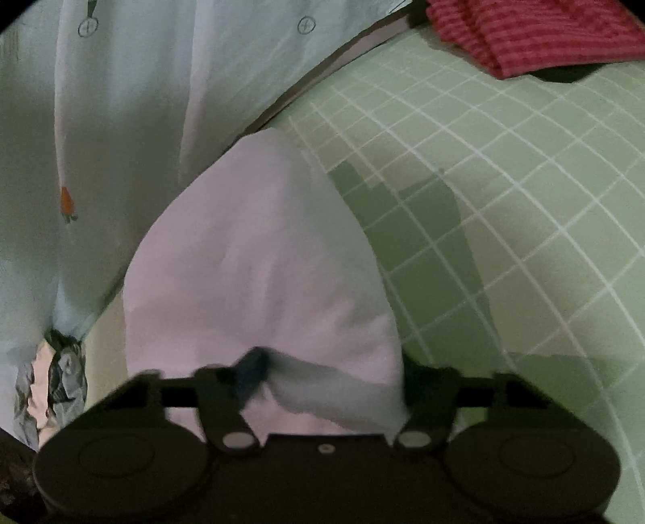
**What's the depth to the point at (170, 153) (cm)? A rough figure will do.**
36 cm

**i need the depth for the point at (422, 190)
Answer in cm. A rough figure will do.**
21 cm

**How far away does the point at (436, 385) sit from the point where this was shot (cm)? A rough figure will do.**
8 cm

